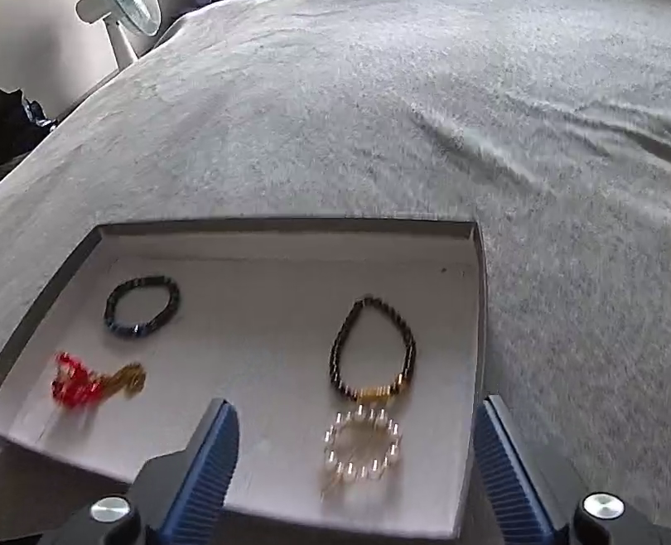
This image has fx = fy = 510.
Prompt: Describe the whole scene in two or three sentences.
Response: A shallow, pale-lined box with dark edges sits on a grey fabric surface that looks like a bed, and it holds a dark beaded bracelet, a brown beaded bracelet with a gold-coloured part, a ring of pearl-like beads, and a small red and gold item. Two dark gripper fingers with ridged blue-grey pads reach in from the bottom of the view. A pale fan stands in the background at the upper left.

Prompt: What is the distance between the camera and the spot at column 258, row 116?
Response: 537 mm.

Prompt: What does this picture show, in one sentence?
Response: It shows a gripper's two fingers in front of an open, shallow box holding a few bracelets and a small red and gold item, set on grey fabric.

